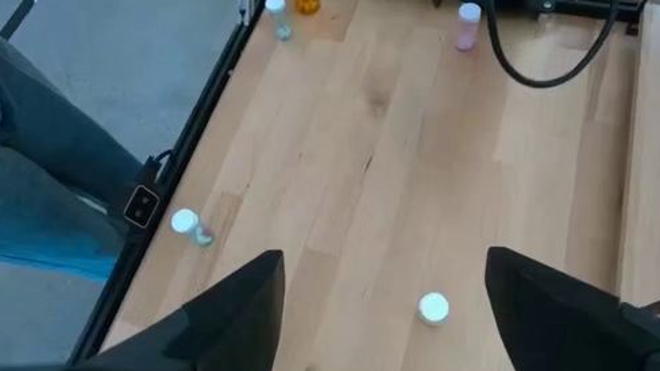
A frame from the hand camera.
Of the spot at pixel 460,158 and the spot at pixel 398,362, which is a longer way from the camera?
the spot at pixel 460,158
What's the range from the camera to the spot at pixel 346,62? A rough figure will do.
24 in
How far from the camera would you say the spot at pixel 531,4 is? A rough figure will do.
23 in
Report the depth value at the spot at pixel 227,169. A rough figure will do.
23 in
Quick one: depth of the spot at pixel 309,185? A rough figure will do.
21 in
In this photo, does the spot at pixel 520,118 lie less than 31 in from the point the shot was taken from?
yes
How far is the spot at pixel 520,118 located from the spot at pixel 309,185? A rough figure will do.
11 in
